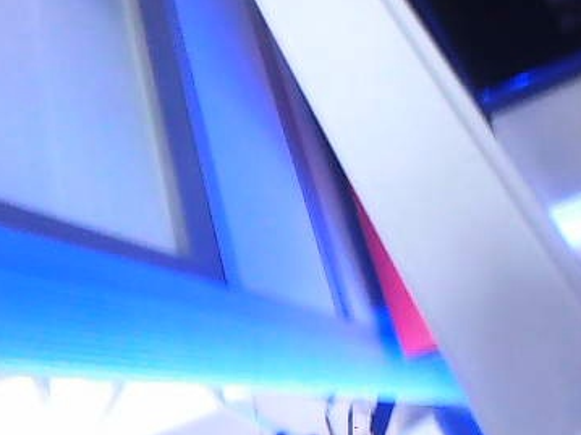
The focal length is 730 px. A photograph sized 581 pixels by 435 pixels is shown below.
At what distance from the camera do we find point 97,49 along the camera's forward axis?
412 mm

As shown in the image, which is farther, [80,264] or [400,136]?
[80,264]

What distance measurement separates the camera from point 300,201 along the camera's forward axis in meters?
0.542

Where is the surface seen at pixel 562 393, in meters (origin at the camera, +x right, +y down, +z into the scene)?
(0.053, 0.034, 0.142)

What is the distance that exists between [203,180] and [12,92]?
0.132 m

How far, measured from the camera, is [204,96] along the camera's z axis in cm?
48.3

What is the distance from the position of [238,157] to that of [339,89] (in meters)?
0.314

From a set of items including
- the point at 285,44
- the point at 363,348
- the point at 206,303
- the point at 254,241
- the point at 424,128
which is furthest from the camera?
the point at 363,348

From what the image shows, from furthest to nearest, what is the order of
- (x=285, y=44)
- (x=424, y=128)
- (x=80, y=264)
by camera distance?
(x=80, y=264) → (x=285, y=44) → (x=424, y=128)

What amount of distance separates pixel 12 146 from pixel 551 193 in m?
0.287

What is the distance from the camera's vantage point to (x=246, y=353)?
0.399 meters

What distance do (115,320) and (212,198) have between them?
5.29 inches

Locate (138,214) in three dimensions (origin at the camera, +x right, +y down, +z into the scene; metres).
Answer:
(-0.074, -0.002, 0.371)

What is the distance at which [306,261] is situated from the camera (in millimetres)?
509

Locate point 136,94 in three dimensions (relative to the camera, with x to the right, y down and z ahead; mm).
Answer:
(-87, -71, 427)

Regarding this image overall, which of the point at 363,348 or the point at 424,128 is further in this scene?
the point at 363,348

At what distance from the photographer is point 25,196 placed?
0.307 metres

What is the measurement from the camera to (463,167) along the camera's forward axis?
0.157 metres

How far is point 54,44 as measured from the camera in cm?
37.7

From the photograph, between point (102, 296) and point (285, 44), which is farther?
point (102, 296)

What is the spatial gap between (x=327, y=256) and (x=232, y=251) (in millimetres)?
128

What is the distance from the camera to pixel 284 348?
43.5cm

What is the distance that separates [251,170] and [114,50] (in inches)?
4.75
